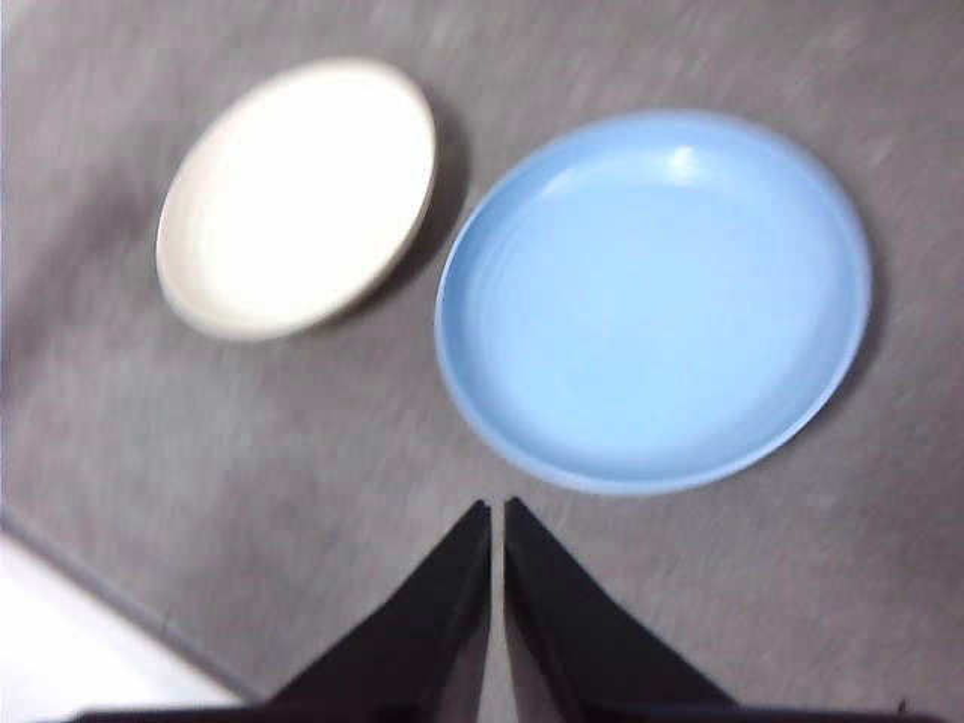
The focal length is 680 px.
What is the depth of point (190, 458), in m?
0.407
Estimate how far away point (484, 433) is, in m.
0.322
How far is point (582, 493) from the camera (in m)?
0.322
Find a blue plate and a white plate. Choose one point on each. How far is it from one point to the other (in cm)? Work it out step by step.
Blue plate: pixel (654, 305), depth ≈ 33.9 cm
White plate: pixel (295, 202), depth ≈ 45.2 cm
Difference across the image ≈ 22.5 cm
Depth difference = 45.2 - 33.9 = 11.3 cm
Total distance = sqrt(difference across the image^2 + depth difference^2) = sqrt(22.5^2 + 11.3^2) = 25.2 cm
